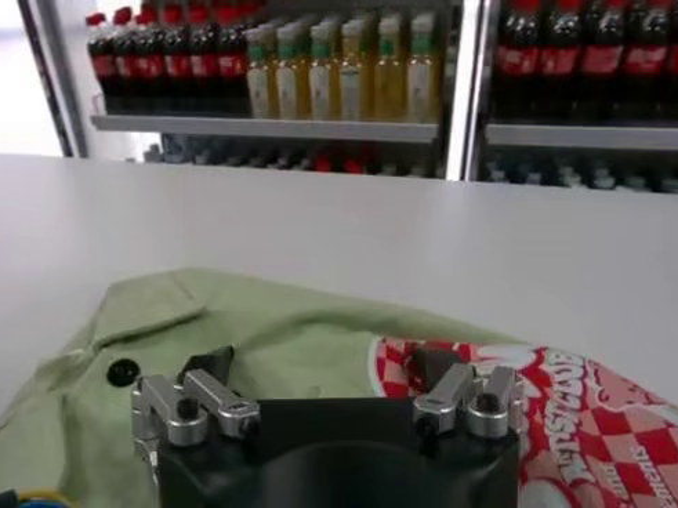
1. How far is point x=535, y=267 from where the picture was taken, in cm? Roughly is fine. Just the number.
35
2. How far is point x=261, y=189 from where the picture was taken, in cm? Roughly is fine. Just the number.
49
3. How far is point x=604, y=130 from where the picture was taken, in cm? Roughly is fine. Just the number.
90
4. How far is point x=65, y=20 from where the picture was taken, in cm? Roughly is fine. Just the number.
176
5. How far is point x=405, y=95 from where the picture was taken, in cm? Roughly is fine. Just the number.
98
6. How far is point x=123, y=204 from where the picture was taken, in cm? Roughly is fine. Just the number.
47
